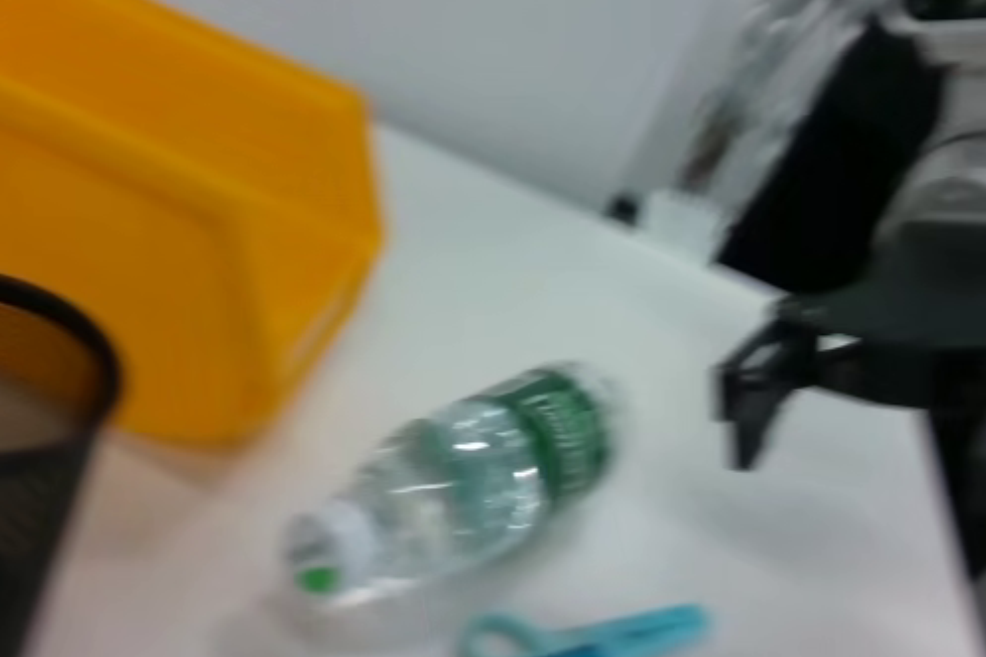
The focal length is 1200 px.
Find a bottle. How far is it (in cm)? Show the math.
Location: (467, 483)
Opposite edges: (423, 418), (486, 560)
Span in the image = √((486 - 423)² + (560 - 418)²) = 155 px
Physical span ≈ 5.6 cm
Distance from the camera = focal length · physical span / span in the image = 1200 · 5.6 / 155 = 43.4 cm
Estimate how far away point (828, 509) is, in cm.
61.2
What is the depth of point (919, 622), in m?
0.558
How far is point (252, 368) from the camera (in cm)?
42.9
